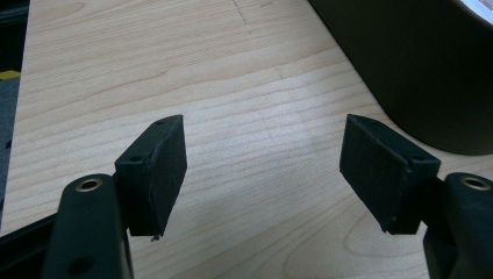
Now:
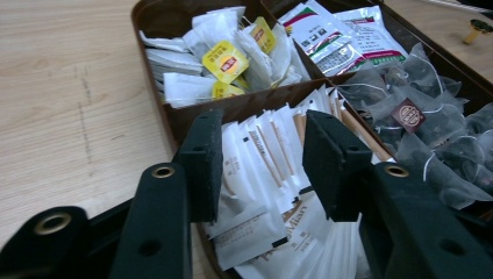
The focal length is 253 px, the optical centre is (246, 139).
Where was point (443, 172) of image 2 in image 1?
out of view
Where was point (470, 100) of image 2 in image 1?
out of view
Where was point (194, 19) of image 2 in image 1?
out of view
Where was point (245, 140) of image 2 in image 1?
out of view
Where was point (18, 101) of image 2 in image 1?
out of view
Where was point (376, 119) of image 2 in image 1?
out of view
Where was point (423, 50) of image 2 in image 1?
out of view
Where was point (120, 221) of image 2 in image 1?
on the gripper
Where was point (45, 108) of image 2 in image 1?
out of view
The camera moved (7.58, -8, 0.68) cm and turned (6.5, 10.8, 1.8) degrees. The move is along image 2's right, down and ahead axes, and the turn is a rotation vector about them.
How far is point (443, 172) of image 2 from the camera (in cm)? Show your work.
Match in image 1: out of view, so can't triangulate
Depth ≈ 15.4 cm
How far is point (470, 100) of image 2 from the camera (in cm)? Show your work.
Match in image 1: out of view, so can't triangulate
Depth ≈ 21.3 cm
